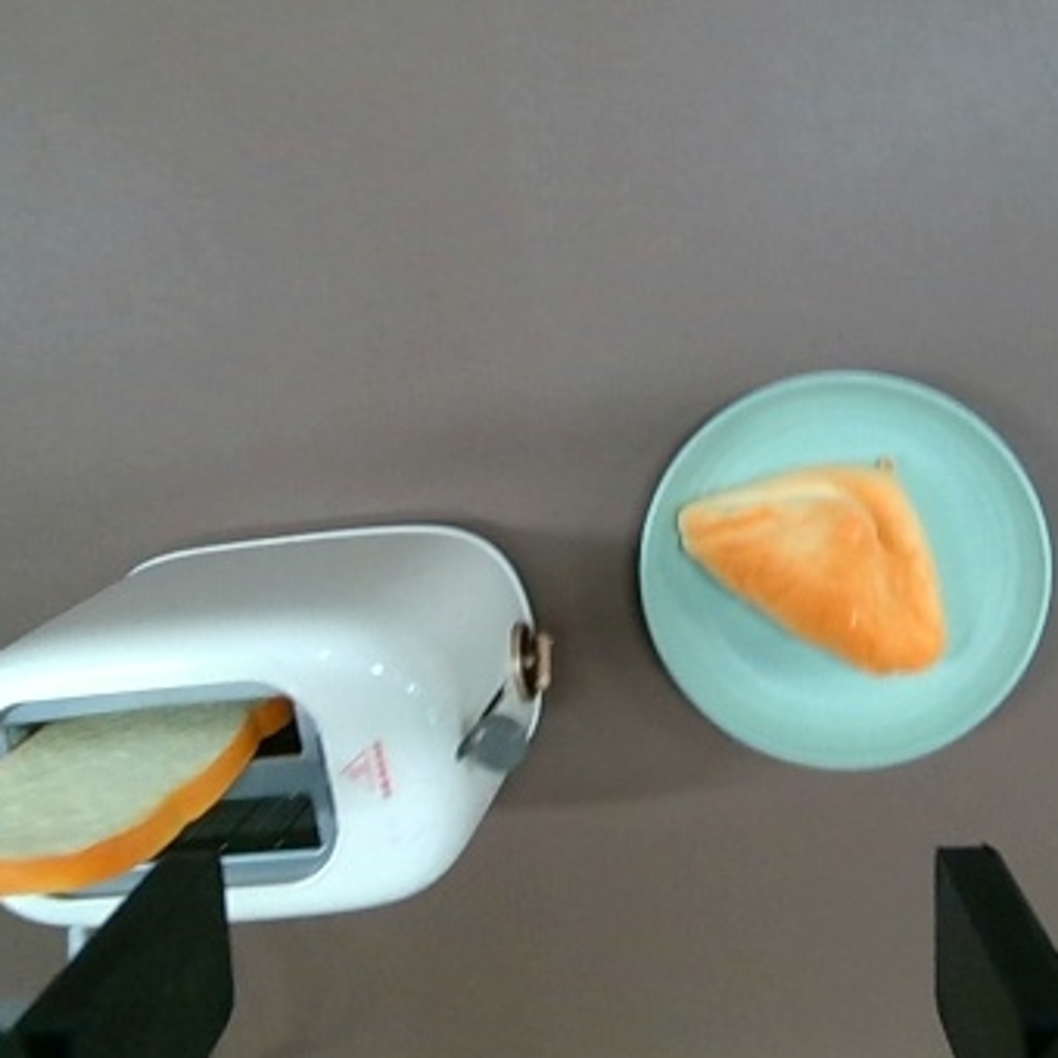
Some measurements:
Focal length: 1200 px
Input: Which way, left or right, should the plated pastry at <826, 567> be dragged across the image to reach the toaster button at <493, 735>?
Output: left
Input: Would you say the plated pastry at <826, 567> is narrower than 2.8 inches?
Output: nope
Input: Say whether the toaster button at <493, 735> appears up or down from the plated pastry at <826, 567> in the image.
Output: down
